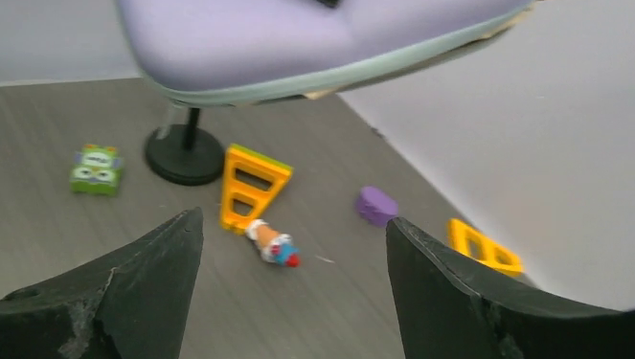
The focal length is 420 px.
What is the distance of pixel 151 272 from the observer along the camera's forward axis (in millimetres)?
99

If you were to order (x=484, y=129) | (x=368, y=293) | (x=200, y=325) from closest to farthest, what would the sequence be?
1. (x=200, y=325)
2. (x=368, y=293)
3. (x=484, y=129)

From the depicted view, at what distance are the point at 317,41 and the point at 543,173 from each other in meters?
0.639

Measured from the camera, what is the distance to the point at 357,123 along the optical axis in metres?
0.850

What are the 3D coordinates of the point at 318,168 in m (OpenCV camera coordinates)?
(0.001, -0.018, 0.692)

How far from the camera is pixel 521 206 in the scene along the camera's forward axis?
0.712 meters

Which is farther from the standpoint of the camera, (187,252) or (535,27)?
(535,27)

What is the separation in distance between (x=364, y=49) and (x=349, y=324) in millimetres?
404

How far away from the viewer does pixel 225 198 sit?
0.538m

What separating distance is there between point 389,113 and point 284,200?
35.6 centimetres

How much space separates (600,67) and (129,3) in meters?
0.659

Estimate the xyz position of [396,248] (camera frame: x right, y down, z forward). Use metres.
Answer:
(0.025, 0.022, 0.132)

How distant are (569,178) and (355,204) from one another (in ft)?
1.096

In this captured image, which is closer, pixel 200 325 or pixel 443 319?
pixel 443 319

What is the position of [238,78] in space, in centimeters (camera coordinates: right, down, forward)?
(-3.0, -3.8, 15.5)

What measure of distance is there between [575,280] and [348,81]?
67.8 centimetres

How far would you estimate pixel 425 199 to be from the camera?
75.1 cm

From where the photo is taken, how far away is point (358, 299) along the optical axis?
0.531 m

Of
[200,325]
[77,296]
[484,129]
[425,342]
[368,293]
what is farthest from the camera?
[484,129]

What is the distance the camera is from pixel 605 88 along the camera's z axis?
60.0 cm

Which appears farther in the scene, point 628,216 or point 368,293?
point 628,216

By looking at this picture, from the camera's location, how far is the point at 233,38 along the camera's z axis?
149 mm

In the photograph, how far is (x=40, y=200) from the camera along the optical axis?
17.66 inches
